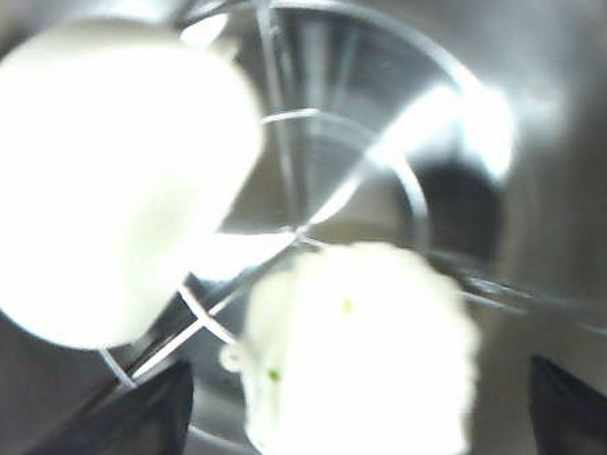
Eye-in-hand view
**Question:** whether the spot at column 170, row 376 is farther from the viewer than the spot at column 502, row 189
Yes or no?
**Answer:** No

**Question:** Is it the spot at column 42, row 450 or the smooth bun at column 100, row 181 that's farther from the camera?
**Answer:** smooth bun at column 100, row 181

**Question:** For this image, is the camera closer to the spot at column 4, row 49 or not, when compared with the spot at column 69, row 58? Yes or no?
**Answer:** No

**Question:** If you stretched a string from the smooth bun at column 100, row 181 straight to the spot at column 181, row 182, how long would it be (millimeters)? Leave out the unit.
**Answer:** 17

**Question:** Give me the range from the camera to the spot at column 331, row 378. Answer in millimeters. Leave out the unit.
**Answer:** 129

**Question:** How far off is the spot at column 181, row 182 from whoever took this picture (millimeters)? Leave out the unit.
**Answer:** 130

